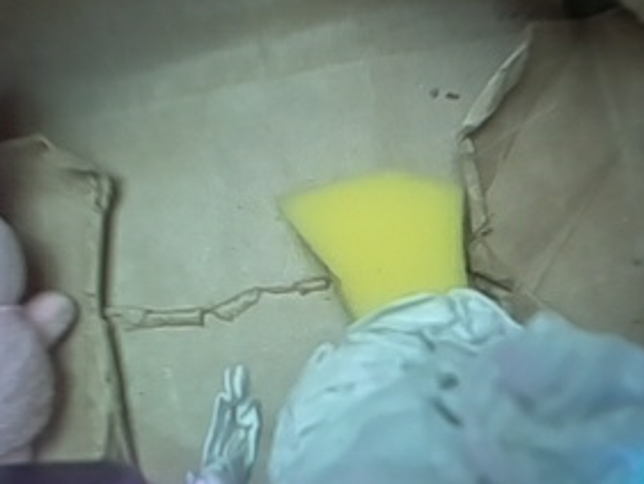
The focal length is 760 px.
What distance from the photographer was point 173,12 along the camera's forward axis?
0.21m

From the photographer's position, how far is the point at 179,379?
210mm

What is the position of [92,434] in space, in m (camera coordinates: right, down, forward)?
(-0.062, 0.052, 0.206)

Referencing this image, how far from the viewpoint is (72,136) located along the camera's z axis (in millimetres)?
219

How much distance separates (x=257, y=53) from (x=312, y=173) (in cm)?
3.9

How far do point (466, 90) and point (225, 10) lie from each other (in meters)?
0.07

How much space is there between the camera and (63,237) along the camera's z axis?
0.700ft

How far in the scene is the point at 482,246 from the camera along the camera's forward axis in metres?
0.21

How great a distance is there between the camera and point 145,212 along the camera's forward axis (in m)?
0.22

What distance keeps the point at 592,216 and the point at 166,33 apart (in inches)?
5.24

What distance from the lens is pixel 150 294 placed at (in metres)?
0.21

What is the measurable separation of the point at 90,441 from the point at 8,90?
10.2 cm

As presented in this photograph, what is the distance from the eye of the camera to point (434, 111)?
8.66 inches

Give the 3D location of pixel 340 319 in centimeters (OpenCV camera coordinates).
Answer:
(0.5, 2.2, 21.1)

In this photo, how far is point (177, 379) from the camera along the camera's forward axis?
0.21 metres

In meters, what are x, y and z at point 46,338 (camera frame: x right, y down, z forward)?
(-0.073, 0.026, 0.202)

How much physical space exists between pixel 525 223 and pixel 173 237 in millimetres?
100

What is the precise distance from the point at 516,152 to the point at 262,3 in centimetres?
8.4
